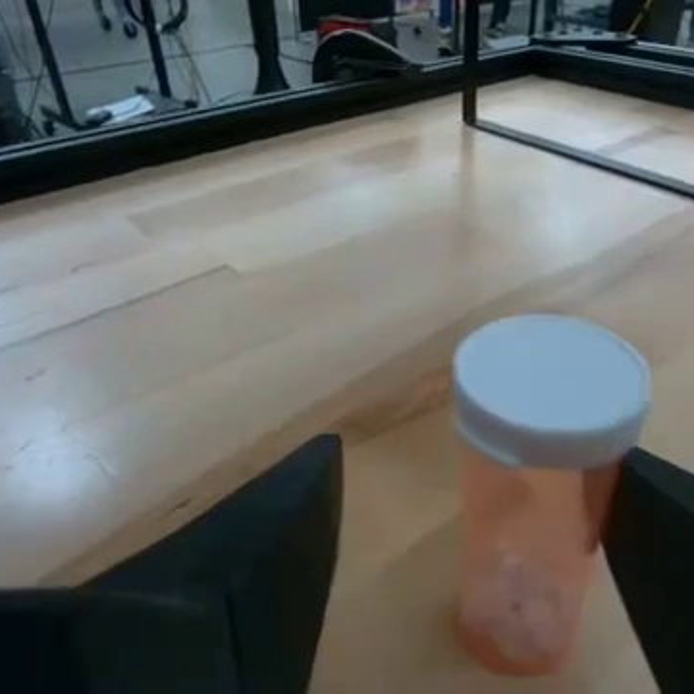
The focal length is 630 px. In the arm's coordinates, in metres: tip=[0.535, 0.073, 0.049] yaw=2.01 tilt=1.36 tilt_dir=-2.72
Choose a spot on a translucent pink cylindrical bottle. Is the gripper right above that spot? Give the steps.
Translucent pink cylindrical bottle: at (550, 376)
Going straight down, the gripper lands at: (470, 461)
Error right in the picture ~ 0.007 m
Error up in the picture ~ -0.014 m (measured in the arm's xy plane; from this camera angle, the point appears above the landing spot)
Picture right, in the arm's axes = (cos(yaw), sin(yaw)) = (cos(2.01), sin(2.01)) = (-0.425, 0.905)
Picture up, in the arm's axes = (-sin(yaw), cos(yaw)) = (-0.905, -0.425)
Move = error right * picture right + error up * picture up = 0.007 * (-0.425, 0.905) + (-0.014) * (-0.905, -0.425) = (0.010, 0.012) m
Goal = tip + move = (0.535, 0.073) + (0.010, 0.012) = (0.545, 0.085) m
Distance to move = sqrt(0.010**2 + 0.012**2) = 0.016 m
Lined up (within 0.02 m)? 0.016 < 0.02, so yes
